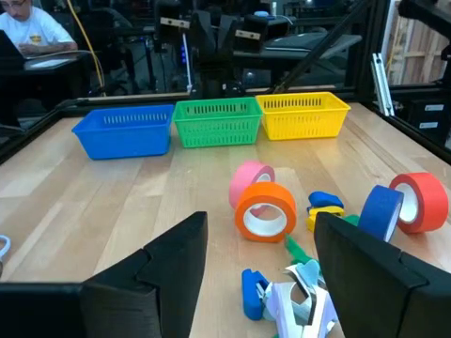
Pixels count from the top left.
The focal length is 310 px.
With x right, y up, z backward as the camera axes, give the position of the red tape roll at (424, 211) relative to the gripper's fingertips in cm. (17.6, -1.9, -18.3)
